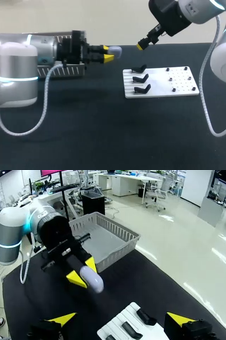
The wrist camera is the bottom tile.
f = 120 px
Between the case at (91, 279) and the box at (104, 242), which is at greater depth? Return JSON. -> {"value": "box"}
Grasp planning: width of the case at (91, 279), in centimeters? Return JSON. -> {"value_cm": 2.6}
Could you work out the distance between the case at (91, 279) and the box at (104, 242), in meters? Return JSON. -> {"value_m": 0.401}
